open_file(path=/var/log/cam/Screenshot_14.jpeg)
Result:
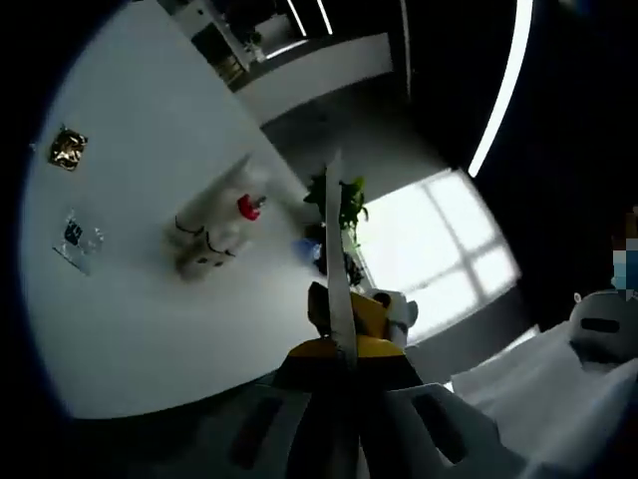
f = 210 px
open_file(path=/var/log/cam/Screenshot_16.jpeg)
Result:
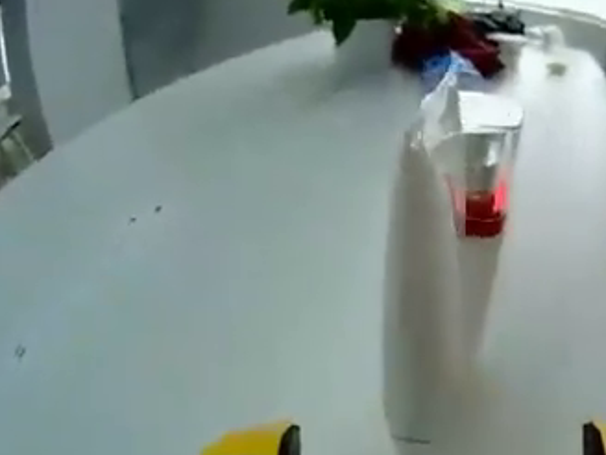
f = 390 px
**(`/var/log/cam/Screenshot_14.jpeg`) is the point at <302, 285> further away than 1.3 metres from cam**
no

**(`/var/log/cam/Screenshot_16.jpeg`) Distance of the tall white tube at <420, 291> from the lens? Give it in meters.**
Roughly 0.10 metres from the viewpoint.

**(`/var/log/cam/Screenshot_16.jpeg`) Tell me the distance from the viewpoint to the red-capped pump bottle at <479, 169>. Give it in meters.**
Close to 0.14 metres.

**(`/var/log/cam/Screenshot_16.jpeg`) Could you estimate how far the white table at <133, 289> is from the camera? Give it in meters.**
About 0.34 metres.

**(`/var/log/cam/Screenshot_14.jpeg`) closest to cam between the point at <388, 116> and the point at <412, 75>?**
I'd say the point at <412, 75>.

